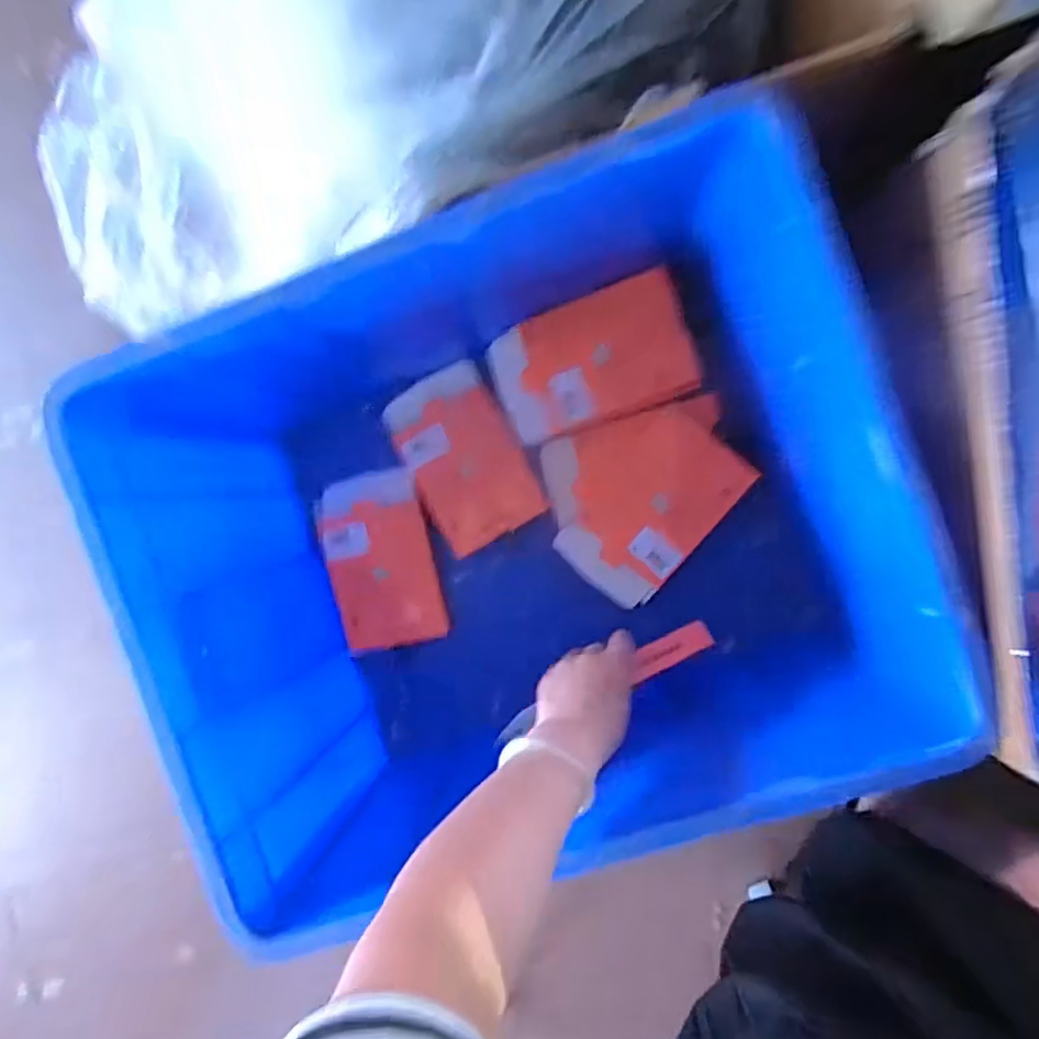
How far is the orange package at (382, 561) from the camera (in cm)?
83.9
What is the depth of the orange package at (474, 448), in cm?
83.2
